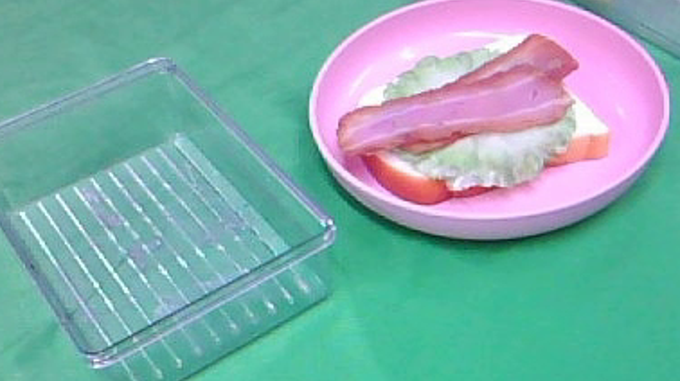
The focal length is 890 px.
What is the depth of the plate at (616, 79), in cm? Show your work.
True span: about 20.7 cm
Edges: (310, 115), (668, 115)
Span in pixels = 668 - 310 = 358 px
Depth = focal length * true span / span in pixels = 890 * 20.7 / 358 = 51.5 cm
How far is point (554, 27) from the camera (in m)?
0.578
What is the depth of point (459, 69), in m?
0.543
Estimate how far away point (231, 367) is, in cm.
44.4
